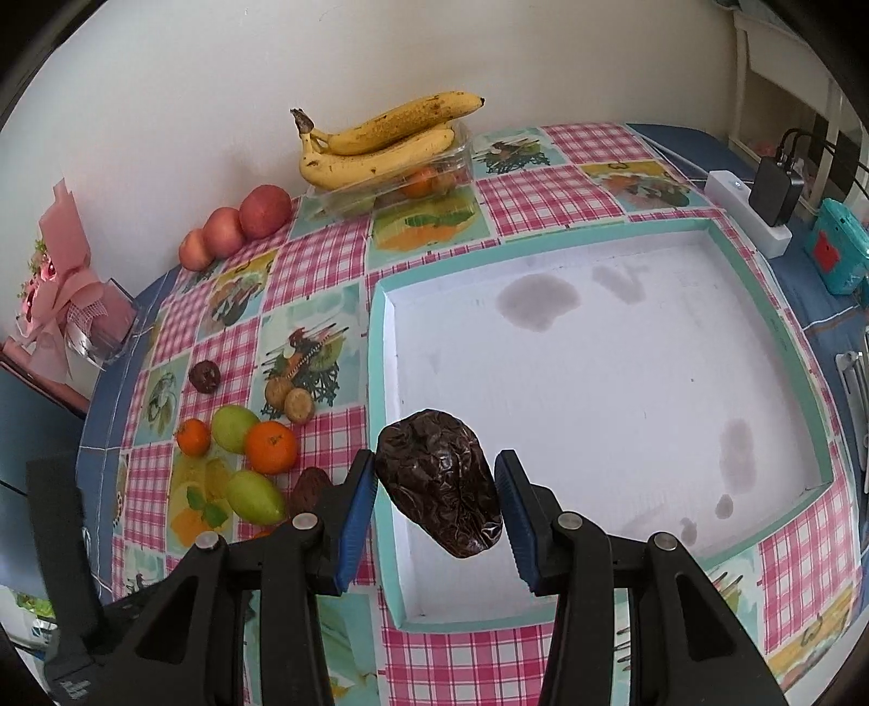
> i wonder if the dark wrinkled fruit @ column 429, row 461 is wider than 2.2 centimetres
yes
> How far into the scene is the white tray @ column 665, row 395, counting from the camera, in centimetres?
Approximately 17.4 centimetres.
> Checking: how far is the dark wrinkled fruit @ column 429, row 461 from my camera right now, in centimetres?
It's 9.8 centimetres away.
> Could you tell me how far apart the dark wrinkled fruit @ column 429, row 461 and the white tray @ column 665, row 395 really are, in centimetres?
Around 16.7 centimetres, point to point.
